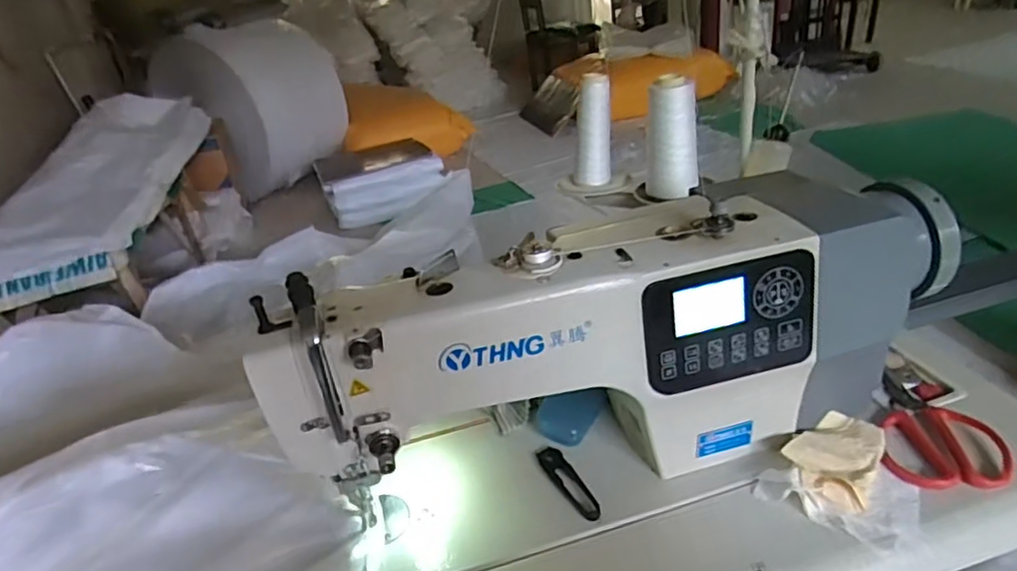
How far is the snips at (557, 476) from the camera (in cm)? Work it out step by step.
Endpoints: (542, 448), (597, 521)
Real size ≈ 8.6 cm
Size in pixels = √((597 − 542)² + (521 − 448)²) = 91 px
Focal length ≈ 630 px
Depth = focal length × real size ÷ size in pixels = 630 × 8.6 ÷ 91 = 59.5 cm
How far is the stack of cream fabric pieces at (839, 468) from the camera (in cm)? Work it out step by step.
Endpoints: (780, 451), (885, 451)
Real size ≈ 9.6 cm
Size in pixels = 885 − 780 = 105 px
Depth = focal length × real size ÷ size in pixels = 630 × 9.6 ÷ 105 = 57.6 cm
